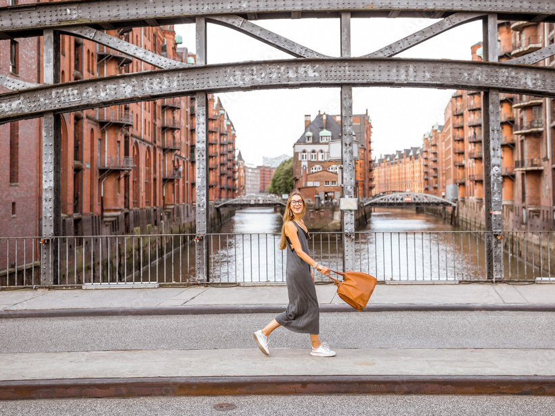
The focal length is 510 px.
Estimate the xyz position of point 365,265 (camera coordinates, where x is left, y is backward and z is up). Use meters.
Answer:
(-4.85, -27.87, -3.18)

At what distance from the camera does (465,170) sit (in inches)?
2967

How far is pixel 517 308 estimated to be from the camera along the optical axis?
8309 mm

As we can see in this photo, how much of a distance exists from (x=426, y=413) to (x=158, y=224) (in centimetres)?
4898

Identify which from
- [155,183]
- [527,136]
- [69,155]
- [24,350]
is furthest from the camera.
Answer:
[155,183]

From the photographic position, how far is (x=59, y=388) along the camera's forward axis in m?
4.74

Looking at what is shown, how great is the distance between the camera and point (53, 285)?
11052 millimetres

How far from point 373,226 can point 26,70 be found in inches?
2245

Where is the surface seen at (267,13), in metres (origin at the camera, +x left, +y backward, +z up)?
(0.22, -10.59, 4.06)

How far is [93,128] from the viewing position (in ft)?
111

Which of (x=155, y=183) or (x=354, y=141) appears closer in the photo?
(x=354, y=141)

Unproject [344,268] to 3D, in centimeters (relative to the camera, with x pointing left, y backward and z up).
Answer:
(-143, -1073, -130)

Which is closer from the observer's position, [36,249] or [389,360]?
[389,360]

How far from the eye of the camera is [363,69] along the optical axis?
1043 centimetres

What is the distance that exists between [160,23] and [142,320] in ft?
21.6

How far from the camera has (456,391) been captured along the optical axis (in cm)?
462

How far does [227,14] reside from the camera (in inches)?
417

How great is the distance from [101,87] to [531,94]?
9.16 m

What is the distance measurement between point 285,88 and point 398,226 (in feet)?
202

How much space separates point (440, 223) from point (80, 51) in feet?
201

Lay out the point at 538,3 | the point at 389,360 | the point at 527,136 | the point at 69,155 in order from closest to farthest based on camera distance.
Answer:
the point at 389,360, the point at 538,3, the point at 69,155, the point at 527,136

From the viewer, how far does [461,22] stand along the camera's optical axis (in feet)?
34.4

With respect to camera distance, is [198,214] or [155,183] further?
[155,183]
